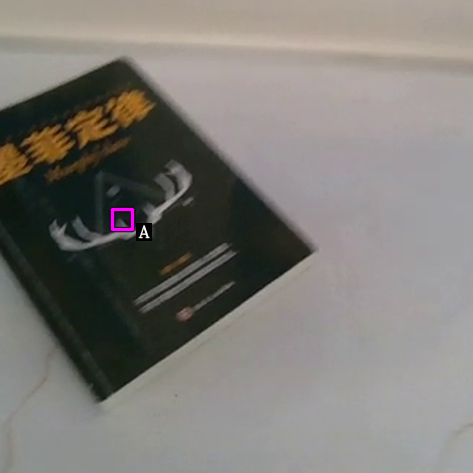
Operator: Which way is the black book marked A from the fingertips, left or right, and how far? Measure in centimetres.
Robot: 8.0cm to the left
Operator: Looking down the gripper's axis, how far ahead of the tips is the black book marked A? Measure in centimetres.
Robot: 22.6cm
